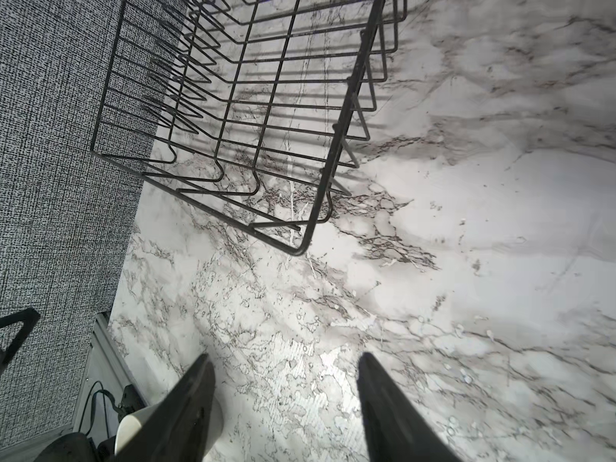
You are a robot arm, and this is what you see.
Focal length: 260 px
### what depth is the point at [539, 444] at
7.4 in

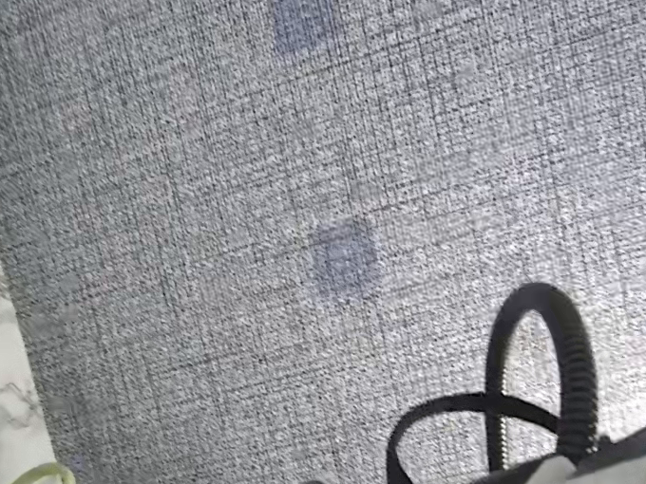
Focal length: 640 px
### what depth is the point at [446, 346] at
26.8 in

